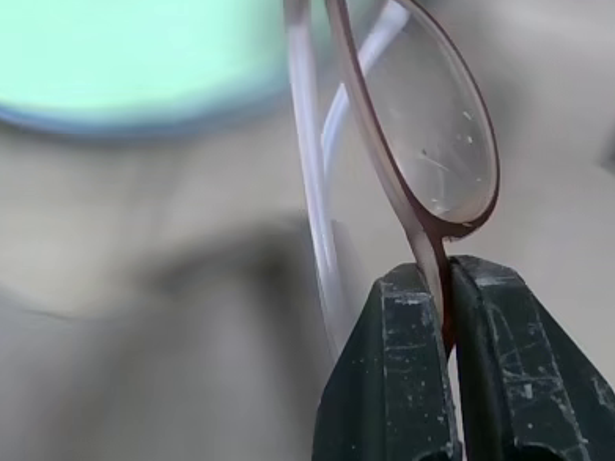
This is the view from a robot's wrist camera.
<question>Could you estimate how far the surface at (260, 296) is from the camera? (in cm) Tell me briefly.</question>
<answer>The estimated depth of the surface at (260, 296) from the camera is 20.8 centimeters.</answer>
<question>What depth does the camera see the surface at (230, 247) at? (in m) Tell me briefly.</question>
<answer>From where the picture was taken, the surface at (230, 247) is about 0.217 meters away.</answer>
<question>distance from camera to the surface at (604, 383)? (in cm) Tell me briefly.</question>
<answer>Along the camera's viewing axis, the surface at (604, 383) is 6.6 centimeters out.</answer>
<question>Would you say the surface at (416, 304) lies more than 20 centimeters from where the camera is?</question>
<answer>nope</answer>
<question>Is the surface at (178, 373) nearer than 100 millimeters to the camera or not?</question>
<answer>nope</answer>
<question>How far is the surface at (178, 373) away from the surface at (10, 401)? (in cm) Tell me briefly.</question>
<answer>Measured in 3D, the distance from the surface at (178, 373) to the surface at (10, 401) is 4.9 centimeters.</answer>
